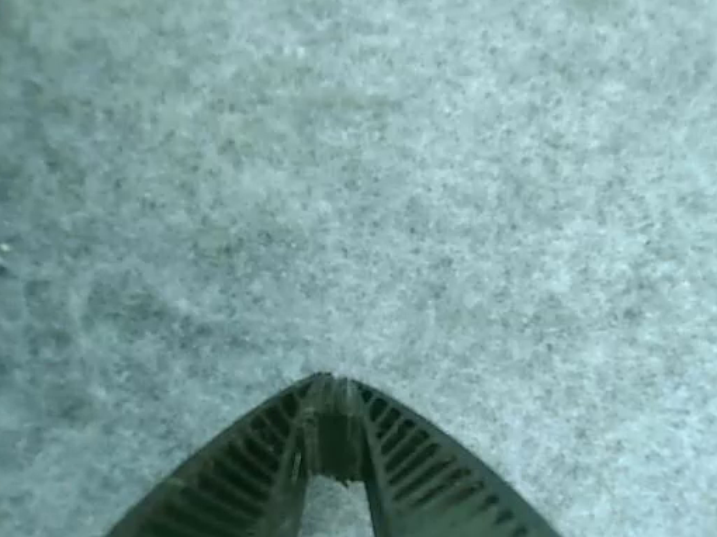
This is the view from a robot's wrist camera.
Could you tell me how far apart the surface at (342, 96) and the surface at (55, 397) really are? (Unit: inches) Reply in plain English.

The 3D distance between the surface at (342, 96) and the surface at (55, 397) comes to 3.2 inches.

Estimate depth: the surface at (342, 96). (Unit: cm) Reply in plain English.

The range from the camera to the surface at (342, 96) is 13.4 centimeters.

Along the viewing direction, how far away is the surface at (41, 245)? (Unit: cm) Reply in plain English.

The distance between the lens and the surface at (41, 245) is 12.6 centimeters.

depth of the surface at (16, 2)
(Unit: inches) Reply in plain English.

Along the camera's viewing axis, the surface at (16, 2) is 5.1 inches out.

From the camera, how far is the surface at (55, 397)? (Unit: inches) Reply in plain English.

From where the picture was taken, the surface at (55, 397) is about 4.9 inches away.

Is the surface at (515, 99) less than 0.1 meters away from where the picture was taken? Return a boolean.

false

